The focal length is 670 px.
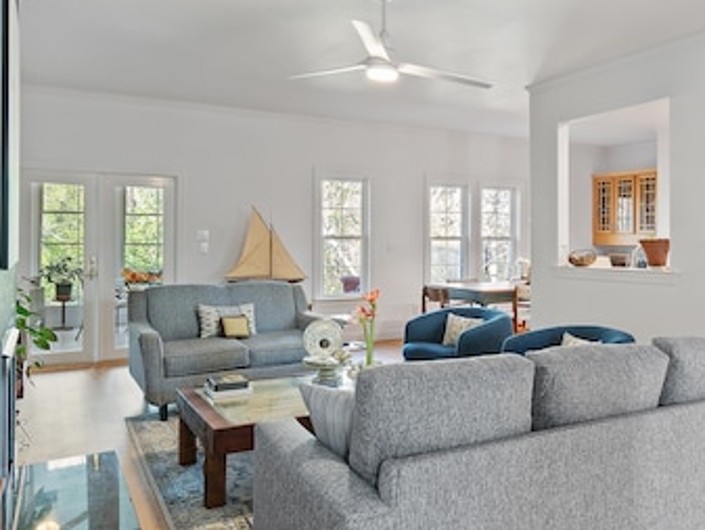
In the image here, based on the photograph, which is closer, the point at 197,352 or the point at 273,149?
the point at 197,352

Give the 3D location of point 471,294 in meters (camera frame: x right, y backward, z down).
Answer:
(1.38, -7.49, 0.33)

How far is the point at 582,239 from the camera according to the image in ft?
31.2

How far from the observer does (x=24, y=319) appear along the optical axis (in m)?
3.84

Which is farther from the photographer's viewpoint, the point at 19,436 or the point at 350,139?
the point at 350,139

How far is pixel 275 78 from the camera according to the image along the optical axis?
5.95 metres

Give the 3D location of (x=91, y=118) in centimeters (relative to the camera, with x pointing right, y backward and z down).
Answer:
(-247, -680, -141)

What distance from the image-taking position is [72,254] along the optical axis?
22.5ft

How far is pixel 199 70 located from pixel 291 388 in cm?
309

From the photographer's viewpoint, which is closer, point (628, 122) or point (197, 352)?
point (197, 352)

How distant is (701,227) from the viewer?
13.9 ft

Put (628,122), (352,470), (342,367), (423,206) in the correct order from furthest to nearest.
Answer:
1. (423,206)
2. (628,122)
3. (342,367)
4. (352,470)

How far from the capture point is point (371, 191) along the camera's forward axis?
317 inches

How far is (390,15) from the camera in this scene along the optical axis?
13.6ft

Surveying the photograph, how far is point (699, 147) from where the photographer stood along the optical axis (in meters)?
4.24

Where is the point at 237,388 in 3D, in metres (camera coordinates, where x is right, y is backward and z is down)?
(-0.63, -3.91, 0.70)

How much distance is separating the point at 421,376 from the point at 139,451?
2.80m

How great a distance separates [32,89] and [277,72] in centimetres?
243

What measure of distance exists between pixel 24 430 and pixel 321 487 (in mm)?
3274

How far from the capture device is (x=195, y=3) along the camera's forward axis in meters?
4.14

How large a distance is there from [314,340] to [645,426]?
2.45m

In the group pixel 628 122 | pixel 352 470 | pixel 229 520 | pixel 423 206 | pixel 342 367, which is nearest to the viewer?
pixel 352 470

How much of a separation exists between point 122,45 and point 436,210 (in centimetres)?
446
